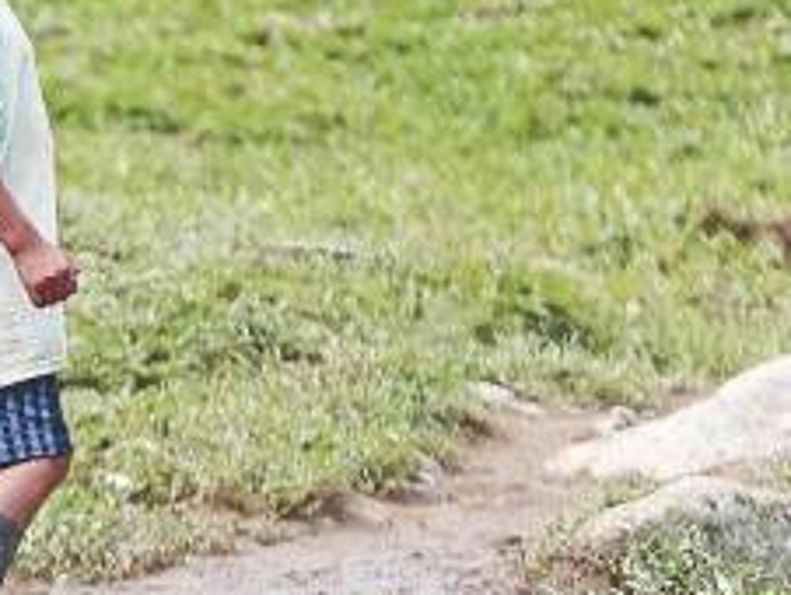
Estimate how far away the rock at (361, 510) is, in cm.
1657.8
